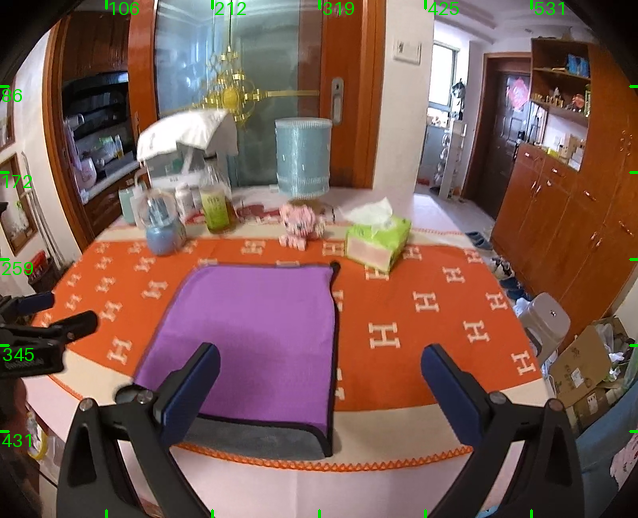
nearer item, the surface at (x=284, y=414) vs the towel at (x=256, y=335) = surface at (x=284, y=414)
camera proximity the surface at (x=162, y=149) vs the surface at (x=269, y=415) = surface at (x=269, y=415)
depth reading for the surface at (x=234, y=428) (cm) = 23
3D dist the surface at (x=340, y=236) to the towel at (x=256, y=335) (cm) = 31
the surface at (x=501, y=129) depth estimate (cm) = 196
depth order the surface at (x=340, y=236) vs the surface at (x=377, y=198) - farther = surface at (x=377, y=198)
